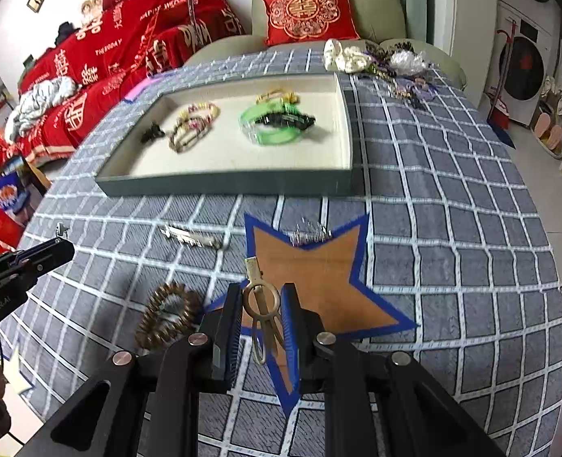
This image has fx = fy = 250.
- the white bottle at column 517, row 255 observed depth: Not found.
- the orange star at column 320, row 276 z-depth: 7 inches.
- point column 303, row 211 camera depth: 8 inches.
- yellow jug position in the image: Not in this picture.
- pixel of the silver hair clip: column 193, row 236
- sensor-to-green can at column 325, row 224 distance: Not found.
